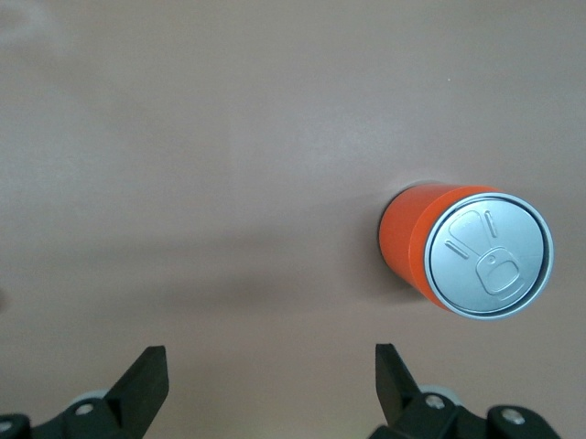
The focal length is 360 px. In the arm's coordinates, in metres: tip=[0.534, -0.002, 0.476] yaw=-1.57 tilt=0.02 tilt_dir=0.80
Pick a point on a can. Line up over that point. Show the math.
Can: pixel (458, 251)
Spot straight below the gripper: (291, 227)
Error right in the picture ≈ 0.215 m
Error up in the picture ≈ -0.010 m
Picture right, in the arm's axes = (cos(yaw), sin(yaw)) = (cos(-1.57), sin(-1.57)) = (0.001, -1.000)
Picture up, in the arm's axes = (-sin(yaw), cos(yaw)) = (1.000, 0.001)
Move = error right × picture right + error up × picture up = 0.215 × (0.001, -1.000) + (-0.010) × (1.000, 0.001) = (-0.010, -0.215) m
Goal = tip + move = (0.534, -0.002) + (-0.010, -0.215) = (0.524, -0.217) m
Length of the move = √((-0.010)² + (-0.215)²) = 0.215 m
Lined up to begin with (within 0.02 m)? 0.215 ≥ 0.02, so no
